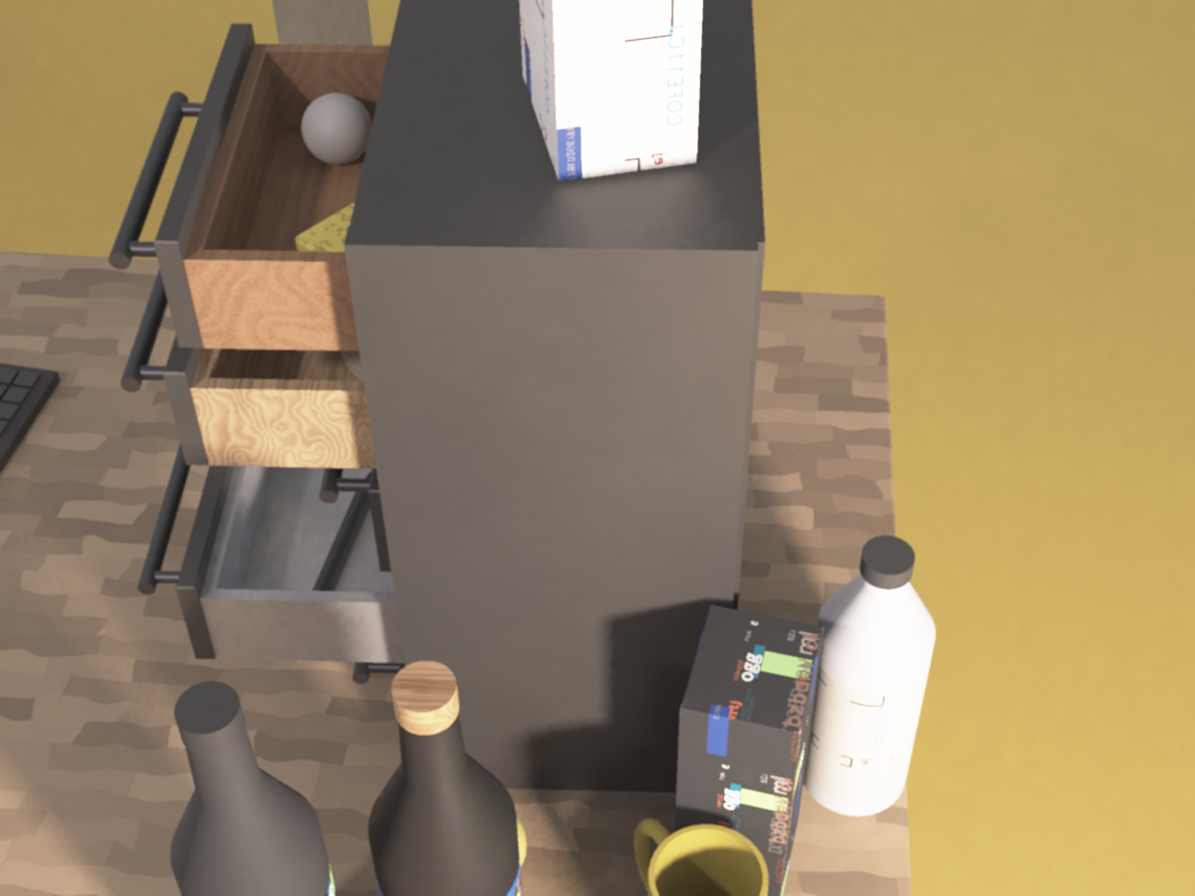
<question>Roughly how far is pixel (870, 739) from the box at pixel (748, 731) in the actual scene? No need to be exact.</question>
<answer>15 cm</answer>
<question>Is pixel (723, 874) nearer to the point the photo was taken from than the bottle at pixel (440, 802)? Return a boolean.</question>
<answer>false</answer>
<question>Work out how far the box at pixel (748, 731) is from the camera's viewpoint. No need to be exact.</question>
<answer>90 cm</answer>
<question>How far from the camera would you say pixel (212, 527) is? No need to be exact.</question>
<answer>104 cm</answer>
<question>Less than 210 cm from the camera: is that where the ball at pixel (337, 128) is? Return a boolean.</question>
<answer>true</answer>
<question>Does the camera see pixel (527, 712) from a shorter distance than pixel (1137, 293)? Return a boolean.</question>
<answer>true</answer>
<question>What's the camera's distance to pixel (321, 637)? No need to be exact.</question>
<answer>104 cm</answer>
